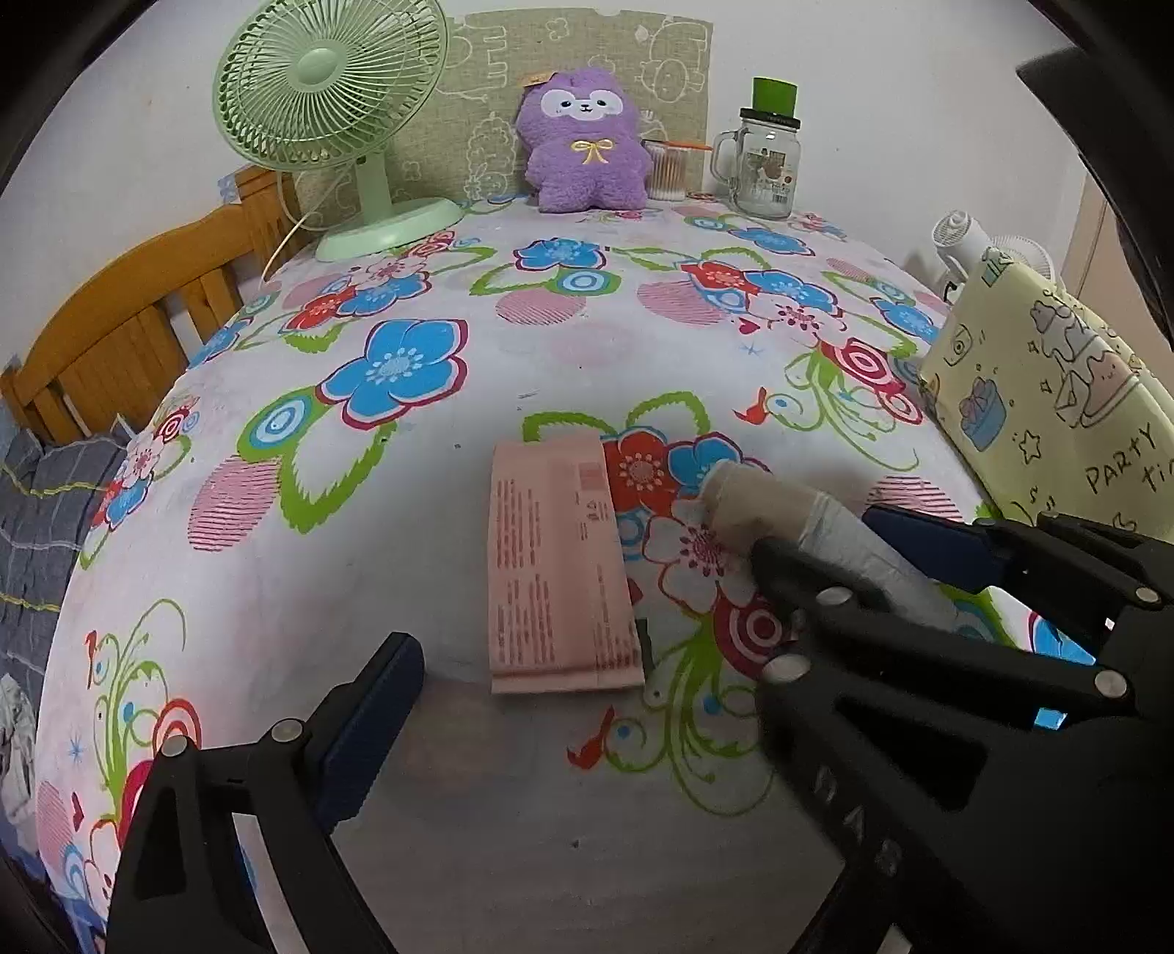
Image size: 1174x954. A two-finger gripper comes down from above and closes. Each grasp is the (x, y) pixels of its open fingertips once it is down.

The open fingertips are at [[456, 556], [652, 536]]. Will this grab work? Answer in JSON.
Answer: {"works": true}

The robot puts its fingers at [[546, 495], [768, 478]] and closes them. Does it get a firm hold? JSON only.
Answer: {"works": false, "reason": "finger_hits_object"}

